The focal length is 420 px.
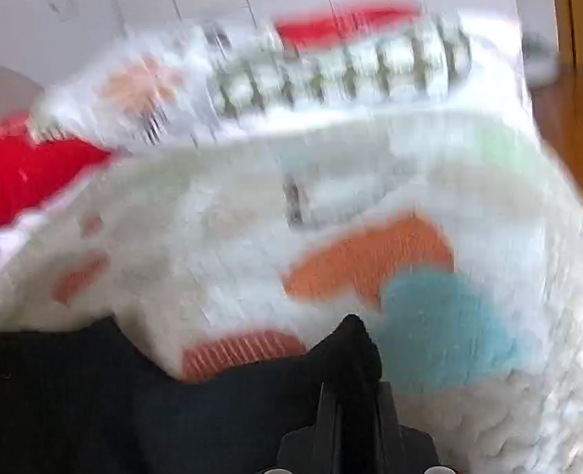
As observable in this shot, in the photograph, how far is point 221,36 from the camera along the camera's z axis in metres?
0.864

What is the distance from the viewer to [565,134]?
1.402 m

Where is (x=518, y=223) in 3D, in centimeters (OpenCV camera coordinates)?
(18.0, -1.4, 30.4)

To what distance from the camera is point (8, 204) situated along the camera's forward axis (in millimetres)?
774

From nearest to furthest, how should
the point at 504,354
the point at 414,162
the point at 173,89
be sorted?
the point at 504,354, the point at 414,162, the point at 173,89

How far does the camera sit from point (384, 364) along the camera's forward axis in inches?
8.57

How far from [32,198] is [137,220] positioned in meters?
0.477

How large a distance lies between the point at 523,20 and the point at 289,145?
229.0 cm

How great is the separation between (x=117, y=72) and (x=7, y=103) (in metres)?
1.342

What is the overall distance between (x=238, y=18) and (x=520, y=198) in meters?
2.106

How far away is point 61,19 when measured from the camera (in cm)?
184.6

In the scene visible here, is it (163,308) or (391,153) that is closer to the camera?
(163,308)

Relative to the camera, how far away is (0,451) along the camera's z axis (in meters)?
0.210

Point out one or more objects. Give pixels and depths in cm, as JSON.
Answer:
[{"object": "bedspread", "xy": [480, 418], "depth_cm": 18.0}, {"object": "black pants", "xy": [66, 418], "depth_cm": 23.5}]

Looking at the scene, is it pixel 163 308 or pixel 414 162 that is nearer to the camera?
pixel 163 308

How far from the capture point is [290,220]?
369 millimetres

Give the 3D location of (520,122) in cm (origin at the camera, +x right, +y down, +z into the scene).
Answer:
(32.1, -17.4, 53.2)

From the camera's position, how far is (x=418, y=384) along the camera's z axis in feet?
0.666
